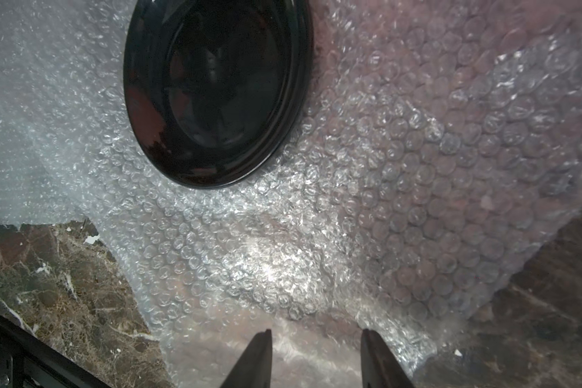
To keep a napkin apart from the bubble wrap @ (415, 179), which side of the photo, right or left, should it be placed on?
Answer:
Left
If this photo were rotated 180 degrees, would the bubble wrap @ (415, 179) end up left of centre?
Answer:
Yes
